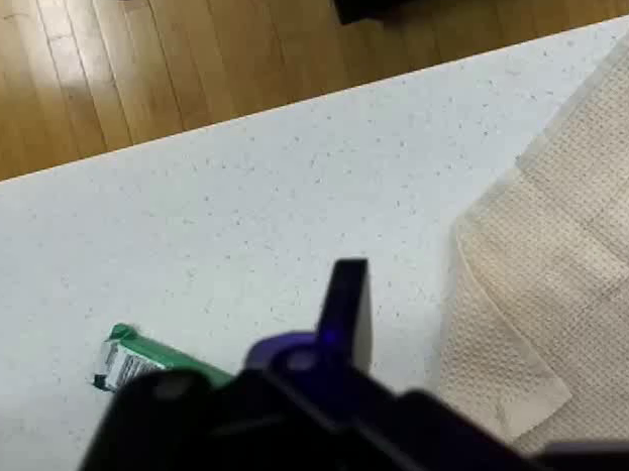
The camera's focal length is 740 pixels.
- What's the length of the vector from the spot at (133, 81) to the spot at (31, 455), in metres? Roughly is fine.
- 1.01 metres
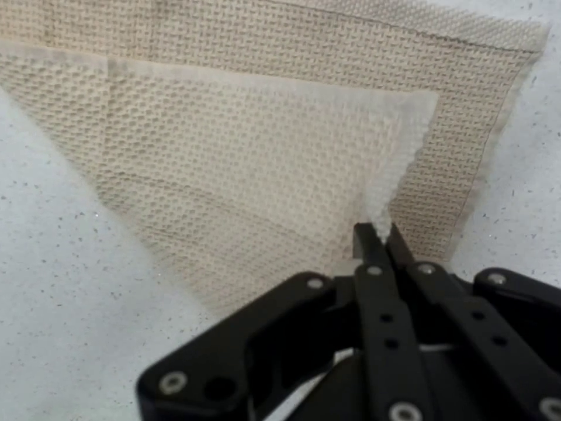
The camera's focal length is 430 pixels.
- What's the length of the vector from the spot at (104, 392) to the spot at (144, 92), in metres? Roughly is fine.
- 0.25 metres
